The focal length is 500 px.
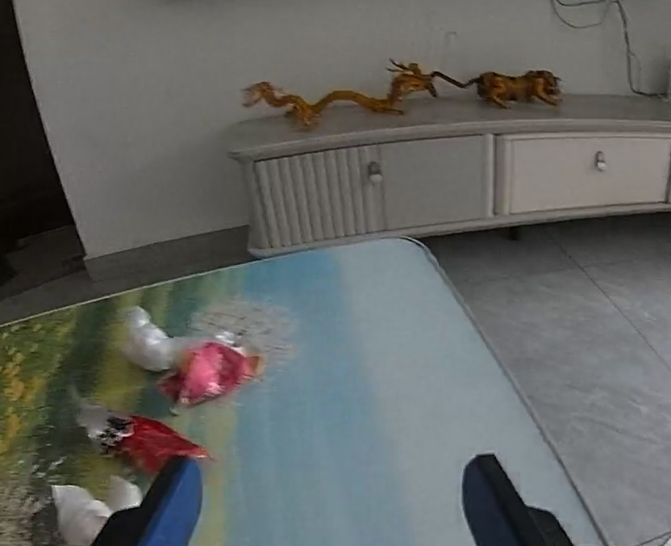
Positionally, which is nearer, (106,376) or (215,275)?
(106,376)

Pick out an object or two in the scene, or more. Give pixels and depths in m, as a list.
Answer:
- long pale cabinet [502,175]: 1.210 m
- desk [356,353]: 0.360 m
- crumpled white scrap [147,341]: 0.355 m

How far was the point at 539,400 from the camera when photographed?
88.1 centimetres

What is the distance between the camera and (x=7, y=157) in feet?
6.006

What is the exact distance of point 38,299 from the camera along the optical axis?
4.961 ft

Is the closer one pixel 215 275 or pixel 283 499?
pixel 283 499

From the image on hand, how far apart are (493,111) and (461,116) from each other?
110mm

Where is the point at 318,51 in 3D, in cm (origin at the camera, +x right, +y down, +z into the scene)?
(-4.4, -60.3, 124.9)

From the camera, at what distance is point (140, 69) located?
122.9cm

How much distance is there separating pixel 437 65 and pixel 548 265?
0.641 m

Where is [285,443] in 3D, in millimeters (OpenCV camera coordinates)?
(-31, 105, 293)

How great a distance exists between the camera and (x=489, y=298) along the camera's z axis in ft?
3.909

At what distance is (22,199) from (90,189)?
0.860 meters

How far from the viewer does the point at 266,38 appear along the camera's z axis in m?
1.220

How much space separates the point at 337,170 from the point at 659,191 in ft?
3.214

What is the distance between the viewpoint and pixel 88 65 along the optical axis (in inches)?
47.37

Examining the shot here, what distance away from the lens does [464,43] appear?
128.0 centimetres

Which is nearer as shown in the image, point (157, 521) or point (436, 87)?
point (157, 521)
